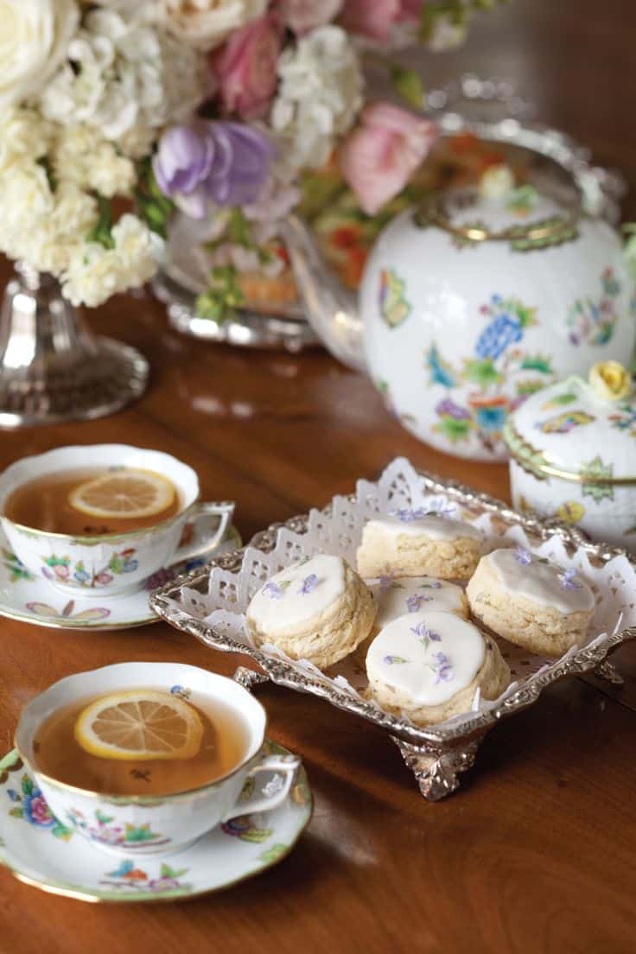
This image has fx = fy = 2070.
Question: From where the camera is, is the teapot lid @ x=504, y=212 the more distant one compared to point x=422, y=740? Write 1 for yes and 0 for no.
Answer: 1

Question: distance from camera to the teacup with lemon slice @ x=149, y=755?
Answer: 33in

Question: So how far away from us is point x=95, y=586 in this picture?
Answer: 39in

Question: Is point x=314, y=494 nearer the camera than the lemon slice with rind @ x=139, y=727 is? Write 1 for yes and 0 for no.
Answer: 0

